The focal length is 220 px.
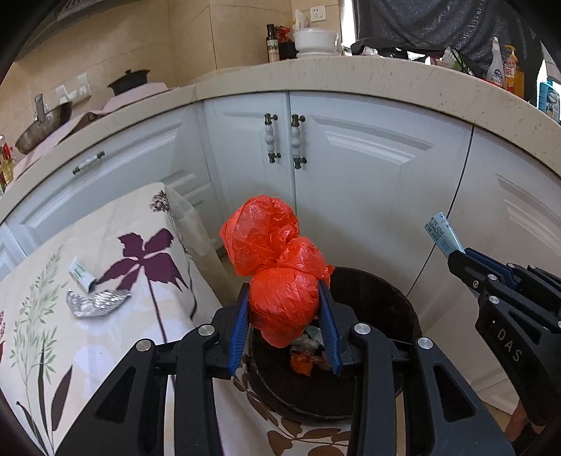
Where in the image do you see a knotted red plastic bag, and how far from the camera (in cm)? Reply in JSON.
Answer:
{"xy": [270, 246], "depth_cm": 12.3}

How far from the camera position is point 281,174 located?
20.44 inches

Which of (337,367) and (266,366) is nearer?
(337,367)

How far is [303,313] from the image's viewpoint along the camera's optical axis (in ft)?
0.32

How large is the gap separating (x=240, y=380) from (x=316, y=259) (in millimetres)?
206

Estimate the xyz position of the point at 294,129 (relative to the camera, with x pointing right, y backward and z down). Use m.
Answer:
(0.021, -0.380, -0.203)

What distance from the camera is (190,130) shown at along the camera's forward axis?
2.034ft

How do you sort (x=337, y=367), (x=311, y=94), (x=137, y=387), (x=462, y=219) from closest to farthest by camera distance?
(x=137, y=387) → (x=337, y=367) → (x=462, y=219) → (x=311, y=94)

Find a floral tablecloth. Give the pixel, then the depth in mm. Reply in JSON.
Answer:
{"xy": [105, 246], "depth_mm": 220}

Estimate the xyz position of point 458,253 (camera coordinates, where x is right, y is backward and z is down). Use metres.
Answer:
(0.127, -0.118, 0.013)

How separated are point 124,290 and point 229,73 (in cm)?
50.9

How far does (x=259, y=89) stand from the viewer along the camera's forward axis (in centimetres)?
38.0

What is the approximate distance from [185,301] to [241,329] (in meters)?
0.11

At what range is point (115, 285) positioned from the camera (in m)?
0.17

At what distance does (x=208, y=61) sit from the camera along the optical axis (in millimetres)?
603

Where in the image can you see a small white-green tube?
(82, 274)

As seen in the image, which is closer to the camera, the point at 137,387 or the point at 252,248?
the point at 137,387

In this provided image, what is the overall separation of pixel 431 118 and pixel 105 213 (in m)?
0.55

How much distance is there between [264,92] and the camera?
39.7cm

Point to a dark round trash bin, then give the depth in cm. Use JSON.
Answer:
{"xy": [378, 297], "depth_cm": 36.2}

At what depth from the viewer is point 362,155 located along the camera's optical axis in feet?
1.11
